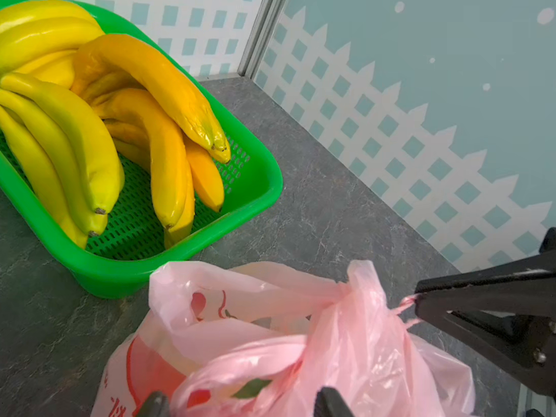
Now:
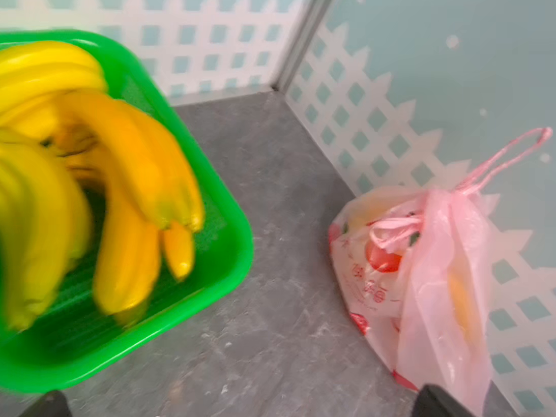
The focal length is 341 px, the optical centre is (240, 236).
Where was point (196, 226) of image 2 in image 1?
[228, 155]
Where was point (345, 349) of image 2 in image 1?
hidden
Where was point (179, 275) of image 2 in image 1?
[214, 204]
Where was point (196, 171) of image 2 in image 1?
[214, 115]
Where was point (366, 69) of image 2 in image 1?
[327, 44]
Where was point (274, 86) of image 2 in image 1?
[242, 74]
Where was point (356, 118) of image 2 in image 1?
[322, 89]
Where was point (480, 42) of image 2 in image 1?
[422, 3]
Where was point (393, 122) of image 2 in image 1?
[356, 85]
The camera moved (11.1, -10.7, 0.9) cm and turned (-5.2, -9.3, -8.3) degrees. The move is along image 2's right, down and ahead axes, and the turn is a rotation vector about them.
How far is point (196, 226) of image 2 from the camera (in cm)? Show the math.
Match in image 1: (228, 155)
Lens distortion: small
Corrected for the turn = (228, 155) rotated by (5.2, 9.3, 8.3) degrees = (298, 124)
Shift in x = 298 - 196 = 102 px
Pixels from centre = 298 - 240 = 58 px
Depth = (focal length * move right - pixels from centre * move ahead) / shift = (341 * 11.1 - 58 * 0.9) / 102 = (3785.1 - 52.2) / 102 = 3732.9 / 102 = 36.6 cm
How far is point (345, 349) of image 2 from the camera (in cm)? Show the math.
Match in image 1: hidden, so can't triangulate
Depth by eye: about 46.1 cm
